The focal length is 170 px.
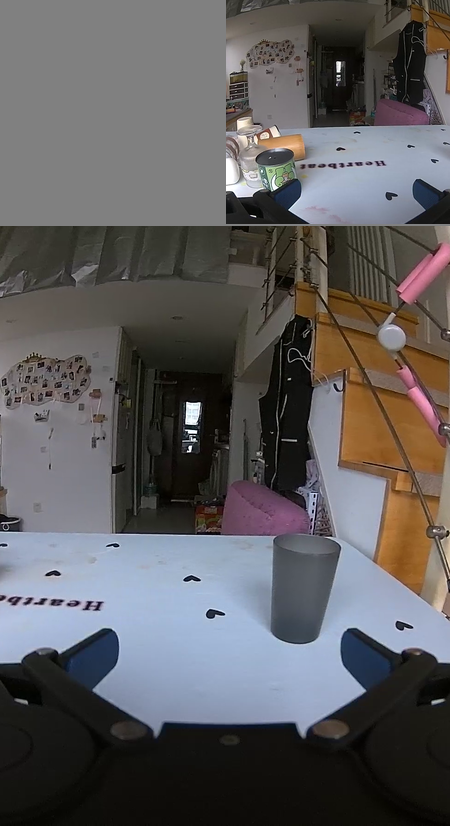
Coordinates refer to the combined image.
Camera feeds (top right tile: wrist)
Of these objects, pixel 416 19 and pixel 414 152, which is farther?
pixel 416 19

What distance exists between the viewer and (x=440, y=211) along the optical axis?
0.060m

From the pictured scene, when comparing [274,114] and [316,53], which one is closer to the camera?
[274,114]

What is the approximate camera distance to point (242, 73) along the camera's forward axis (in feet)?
8.680

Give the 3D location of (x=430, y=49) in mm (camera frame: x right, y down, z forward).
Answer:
(585, -439, 946)

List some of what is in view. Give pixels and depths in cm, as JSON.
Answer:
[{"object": "green illustrated tin can", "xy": [276, 171], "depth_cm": 25.5}]

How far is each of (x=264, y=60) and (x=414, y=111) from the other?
265.7cm

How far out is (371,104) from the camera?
294.1 centimetres

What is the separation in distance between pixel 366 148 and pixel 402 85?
3.094 feet

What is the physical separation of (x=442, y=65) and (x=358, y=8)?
1661 mm

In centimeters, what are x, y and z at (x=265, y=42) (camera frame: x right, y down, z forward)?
(-130.6, -128.5, 267.6)

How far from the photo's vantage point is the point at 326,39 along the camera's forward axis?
385.0 cm

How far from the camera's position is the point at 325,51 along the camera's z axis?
4407mm

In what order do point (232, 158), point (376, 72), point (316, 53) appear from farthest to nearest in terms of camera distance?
point (316, 53)
point (376, 72)
point (232, 158)

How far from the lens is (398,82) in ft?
4.481

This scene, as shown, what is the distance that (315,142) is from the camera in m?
0.568

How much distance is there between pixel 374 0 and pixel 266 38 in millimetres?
1920

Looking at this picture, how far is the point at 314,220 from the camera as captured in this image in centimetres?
22.8
